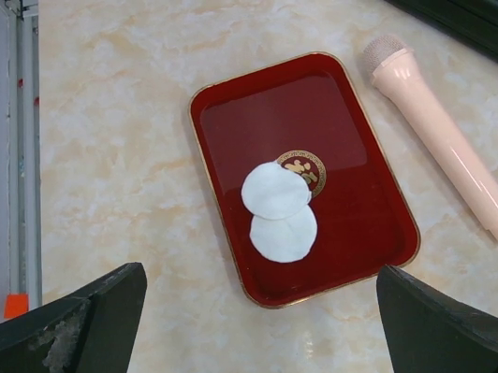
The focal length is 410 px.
Q: Would a sleeve tailored to the dough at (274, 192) be too loose on the small red tray at (279, 114)?
A: no
Q: Suppose the dough exactly fills one box and the small red tray at (279, 114) exactly fills another. Which box holds the dough, the bigger box or the smaller box?
A: the smaller box
